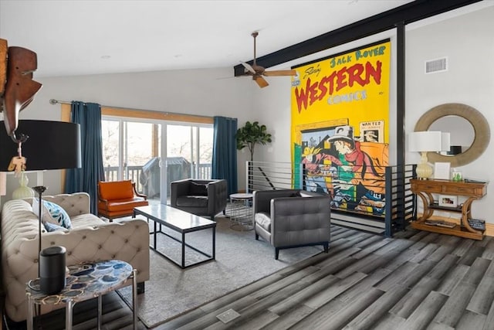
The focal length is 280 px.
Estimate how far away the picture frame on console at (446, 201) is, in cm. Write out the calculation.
Opposite edges: (438, 200), (457, 201)
True size ≈ 29.7 cm
Apparent size = √((457 − 438)² + (201 − 200)²) = 19 px
Distance from the camera = focal length × true size / apparent size = 280 × 29.7 / 19 = 437.7 cm
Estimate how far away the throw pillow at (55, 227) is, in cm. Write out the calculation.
Opposite edges: (43, 223), (66, 230)
True size ≈ 19.4 cm
Apparent size = √((66 − 43)² + (230 − 223)²) = 24 px
Distance from the camera = focal length × true size / apparent size = 280 × 19.4 / 24 = 226.3 cm
